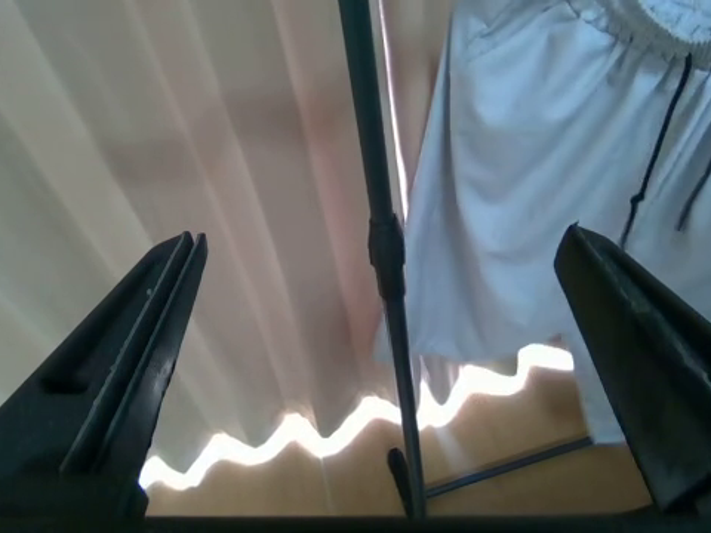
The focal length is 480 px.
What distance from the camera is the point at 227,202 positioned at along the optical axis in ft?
2.42

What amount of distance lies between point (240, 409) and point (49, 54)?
2.586 feet

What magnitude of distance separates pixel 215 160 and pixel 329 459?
77.3 centimetres

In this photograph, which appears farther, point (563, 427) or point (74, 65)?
point (563, 427)

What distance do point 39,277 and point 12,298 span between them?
5.7cm

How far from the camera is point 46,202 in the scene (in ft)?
2.20

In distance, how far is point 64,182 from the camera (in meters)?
0.66

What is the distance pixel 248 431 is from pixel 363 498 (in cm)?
30.7

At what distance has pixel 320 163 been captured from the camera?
730 mm

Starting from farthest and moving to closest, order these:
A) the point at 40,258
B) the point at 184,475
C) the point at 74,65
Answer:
the point at 184,475 → the point at 40,258 → the point at 74,65

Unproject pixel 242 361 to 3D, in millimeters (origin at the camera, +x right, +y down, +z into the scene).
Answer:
(-235, 196, 992)

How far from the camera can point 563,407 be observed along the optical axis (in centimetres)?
115.1

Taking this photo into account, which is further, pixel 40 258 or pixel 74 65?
pixel 40 258

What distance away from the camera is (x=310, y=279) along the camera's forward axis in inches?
34.40

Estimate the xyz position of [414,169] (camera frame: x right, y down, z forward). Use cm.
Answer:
(8.8, -14.9, 74.5)

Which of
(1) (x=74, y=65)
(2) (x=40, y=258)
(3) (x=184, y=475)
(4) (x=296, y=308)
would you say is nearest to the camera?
(1) (x=74, y=65)

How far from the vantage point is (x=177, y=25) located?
55.9 cm

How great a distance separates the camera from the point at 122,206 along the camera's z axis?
2.229 feet

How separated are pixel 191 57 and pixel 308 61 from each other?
0.14 metres

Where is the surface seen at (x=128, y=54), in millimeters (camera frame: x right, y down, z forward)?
(-271, -253, 565)

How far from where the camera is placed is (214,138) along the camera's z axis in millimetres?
661

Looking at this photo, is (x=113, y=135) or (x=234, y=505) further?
(x=234, y=505)

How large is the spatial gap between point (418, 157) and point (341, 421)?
0.73 meters
